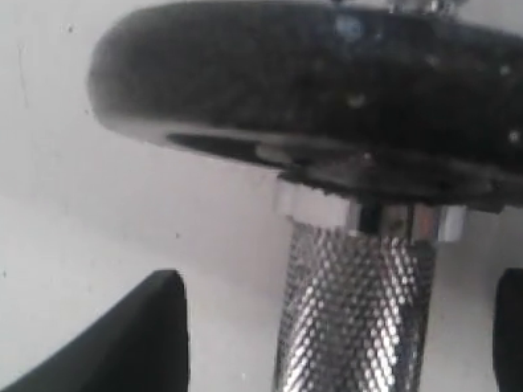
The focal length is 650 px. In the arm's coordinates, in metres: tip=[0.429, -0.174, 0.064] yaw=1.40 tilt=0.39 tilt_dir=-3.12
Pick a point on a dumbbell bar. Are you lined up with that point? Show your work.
Dumbbell bar: pixel (348, 386)
Spot straight below the gripper: (341, 316)
Error right in the picture ≈ 0.003 m
Error up in the picture ≈ -0.006 m
Picture right, in the arm's axes = (cos(yaw), sin(yaw)) = (cos(1.40), sin(1.40)) = (0.170, 0.985)
Picture up, in the arm's axes = (-sin(yaw), cos(yaw)) = (-0.985, 0.170)
Move = error right × picture right + error up × picture up = 0.003 × (0.170, 0.985) + (-0.006) × (-0.985, 0.170) = (0.006, 0.002) m
Target = tip + move = (0.429, -0.174) + (0.006, 0.002) = (0.435, -0.172) m
Length of the move = √(0.006² + 0.002²) = 0.006 m
Lined up (within 0.02 m)? 0.006 < 0.02, so yes
